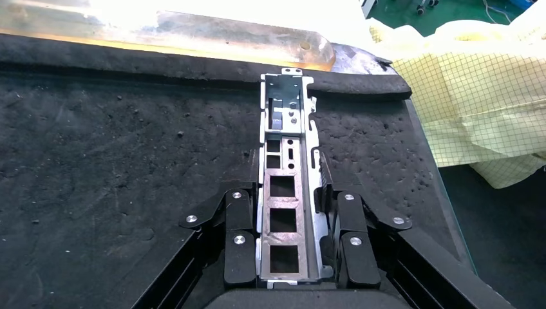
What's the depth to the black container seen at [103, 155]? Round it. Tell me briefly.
From the lens, the black container seen at [103, 155] is about 15 cm away.
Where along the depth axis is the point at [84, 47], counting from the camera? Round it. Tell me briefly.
The range from the camera to the point at [84, 47] is 18 cm.
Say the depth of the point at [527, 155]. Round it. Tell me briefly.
The point at [527, 155] appears at a camera distance of 28 cm.
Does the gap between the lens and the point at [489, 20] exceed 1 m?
yes
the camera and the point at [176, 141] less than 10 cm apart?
no
